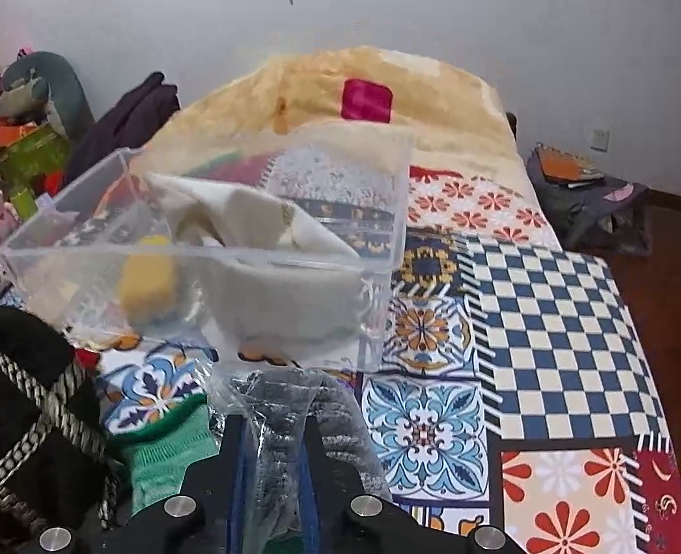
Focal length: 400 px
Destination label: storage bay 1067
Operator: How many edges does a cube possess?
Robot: Twelve edges
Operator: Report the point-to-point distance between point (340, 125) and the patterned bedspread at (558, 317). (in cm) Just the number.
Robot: 47.7
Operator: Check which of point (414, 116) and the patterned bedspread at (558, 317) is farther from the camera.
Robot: point (414, 116)
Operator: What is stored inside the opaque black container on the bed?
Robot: The container is transparent, not black; it holds a pale cloth and a yellow object.
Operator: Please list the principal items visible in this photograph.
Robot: Bed, patterned bedspread, clear container, pale cloth, green knit item, wall outlet
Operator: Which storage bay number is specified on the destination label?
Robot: The destination label specifies storage bay 1067.
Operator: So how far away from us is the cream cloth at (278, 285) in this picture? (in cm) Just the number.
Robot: 17.6
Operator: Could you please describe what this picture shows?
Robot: A robotic gripper is positioned over a bed with a colourful patchwork-patterned bedspread, facing a clear plastic container that holds a pale cloth and a yellow object.
